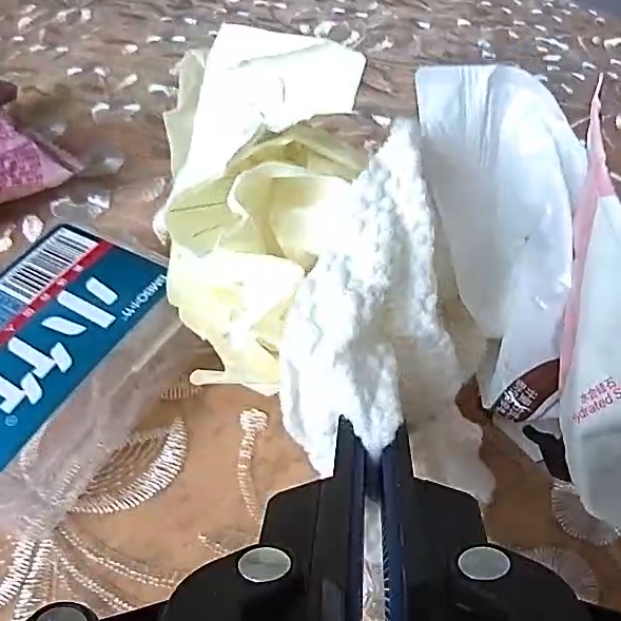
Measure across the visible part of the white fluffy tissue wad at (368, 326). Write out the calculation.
Real span ≈ 3.3 cm
Edge pixels: (280, 346), (442, 311)
Apparent span = √((442 − 280)² + (346 − 311)²) = 166 px
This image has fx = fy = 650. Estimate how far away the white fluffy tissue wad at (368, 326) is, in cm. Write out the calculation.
Depth = focal length × real span ÷ apparent span = 650 × 3.3 ÷ 166 = 12.9 cm
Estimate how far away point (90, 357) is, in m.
0.146
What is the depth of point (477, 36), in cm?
41.9
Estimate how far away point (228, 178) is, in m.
0.141
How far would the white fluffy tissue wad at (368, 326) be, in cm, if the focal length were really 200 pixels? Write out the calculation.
Depth = focal length × real span ÷ apparent span = 200 × 3.3 ÷ 166 = 4.0 cm
